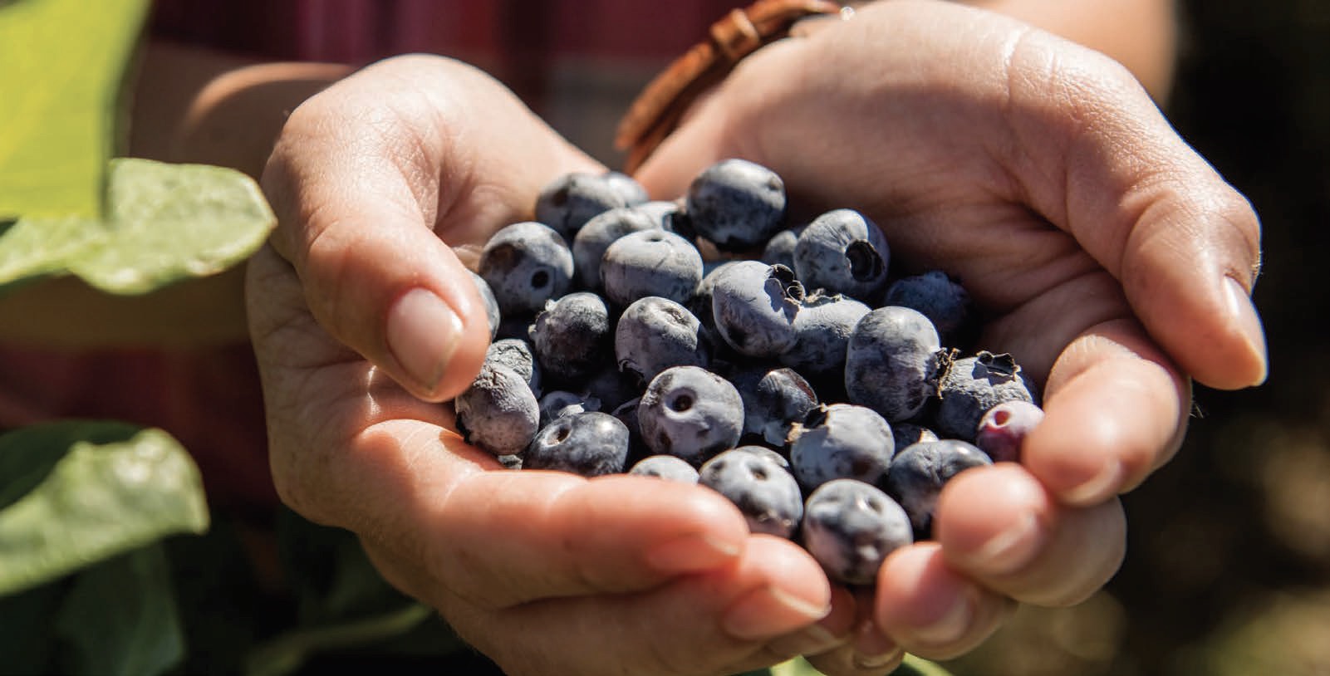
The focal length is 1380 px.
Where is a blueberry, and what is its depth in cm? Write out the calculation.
Location: (853, 530)
Edge pixels: (807, 499), (890, 552)
Size in pixels = √((890 - 807)² + (552 - 499)²) = 98 px
Real size ≈ 1.3 cm
Depth = focal length · real size / size in pixels = 1380 · 1.3 / 98 = 18.3 cm
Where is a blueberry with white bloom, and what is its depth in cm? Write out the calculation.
Location: (843, 254)
Edge pixels: (800, 233), (886, 276)
Size in pixels = √((886 - 800)² + (276 - 233)²) = 96 px
Real size ≈ 1.7 cm
Depth = focal length · real size / size in pixels = 1380 · 1.7 / 96 = 24.4 cm
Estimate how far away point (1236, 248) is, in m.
0.202
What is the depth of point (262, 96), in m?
0.288
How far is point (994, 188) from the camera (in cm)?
24.3
